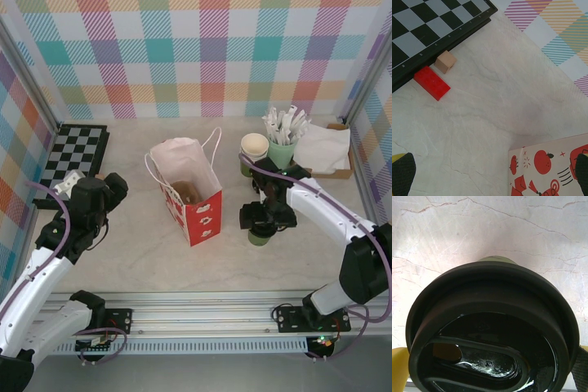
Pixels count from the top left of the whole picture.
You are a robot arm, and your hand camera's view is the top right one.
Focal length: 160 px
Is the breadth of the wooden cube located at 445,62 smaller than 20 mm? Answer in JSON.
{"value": false}
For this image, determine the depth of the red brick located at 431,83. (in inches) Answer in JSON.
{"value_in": 12.2}
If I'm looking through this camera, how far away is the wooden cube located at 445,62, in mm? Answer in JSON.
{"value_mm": 327}
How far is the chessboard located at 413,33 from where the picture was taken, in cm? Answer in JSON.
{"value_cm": 30.1}
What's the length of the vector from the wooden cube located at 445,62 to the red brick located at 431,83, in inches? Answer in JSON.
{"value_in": 2.0}
